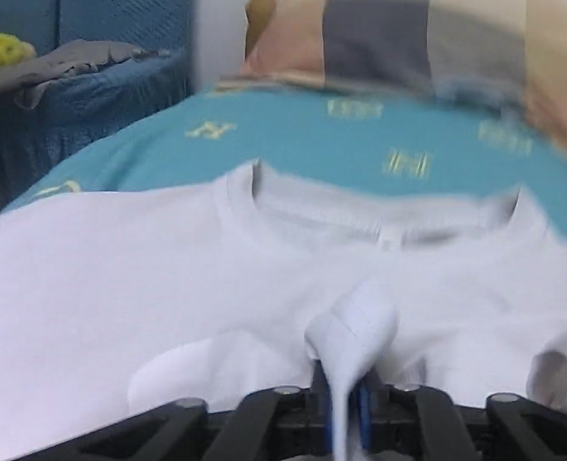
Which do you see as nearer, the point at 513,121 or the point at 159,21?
the point at 513,121

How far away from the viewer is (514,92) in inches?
25.72

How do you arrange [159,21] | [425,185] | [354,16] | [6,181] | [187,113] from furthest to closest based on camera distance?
[159,21] → [6,181] → [354,16] → [187,113] → [425,185]

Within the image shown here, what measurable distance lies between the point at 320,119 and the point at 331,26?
23.2 cm

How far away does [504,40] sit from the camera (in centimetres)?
68.1

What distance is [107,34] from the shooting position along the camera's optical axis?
1050 millimetres

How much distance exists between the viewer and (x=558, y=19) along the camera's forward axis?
27.60 inches

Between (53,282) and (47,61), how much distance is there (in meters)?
0.869

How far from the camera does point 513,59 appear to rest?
670mm

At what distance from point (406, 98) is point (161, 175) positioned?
1.375 ft

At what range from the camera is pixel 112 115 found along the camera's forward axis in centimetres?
79.8

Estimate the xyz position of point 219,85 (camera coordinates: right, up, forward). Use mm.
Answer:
(-110, 240, 724)

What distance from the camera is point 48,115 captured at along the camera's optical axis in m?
0.763

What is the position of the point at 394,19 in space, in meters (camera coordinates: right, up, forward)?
(0.181, 0.368, 0.709)

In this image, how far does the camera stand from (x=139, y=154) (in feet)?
1.558

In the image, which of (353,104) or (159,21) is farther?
(159,21)

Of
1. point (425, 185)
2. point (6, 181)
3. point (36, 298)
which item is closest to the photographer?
point (36, 298)

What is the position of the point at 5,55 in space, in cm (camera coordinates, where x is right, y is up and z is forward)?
(-66.5, 41.6, 86.4)

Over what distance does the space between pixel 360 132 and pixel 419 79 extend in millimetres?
200

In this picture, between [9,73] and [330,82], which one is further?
[9,73]

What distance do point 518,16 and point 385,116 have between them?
372 millimetres

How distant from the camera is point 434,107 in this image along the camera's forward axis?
2.154 feet

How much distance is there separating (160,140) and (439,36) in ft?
1.628
